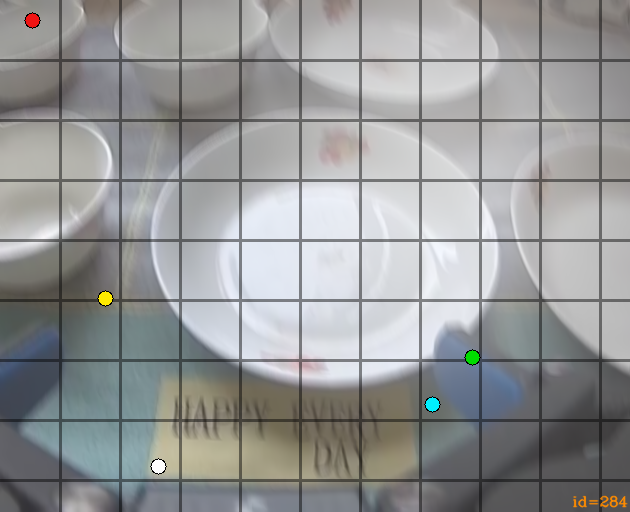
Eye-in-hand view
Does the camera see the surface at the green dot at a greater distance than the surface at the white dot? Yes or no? no
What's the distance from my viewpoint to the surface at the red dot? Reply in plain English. From where the picture was taken, the surface at the red dot is about 41.7 centimeters away.
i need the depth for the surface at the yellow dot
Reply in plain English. The distance between the lens and the surface at the yellow dot is 29.6 centimeters.
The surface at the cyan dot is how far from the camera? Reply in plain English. The camera depth at the surface at the cyan dot is 27.1 centimeters.
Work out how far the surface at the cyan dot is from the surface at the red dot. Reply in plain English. As the crow flies, the surface at the cyan dot to the surface at the red dot is 43.1 centimeters.
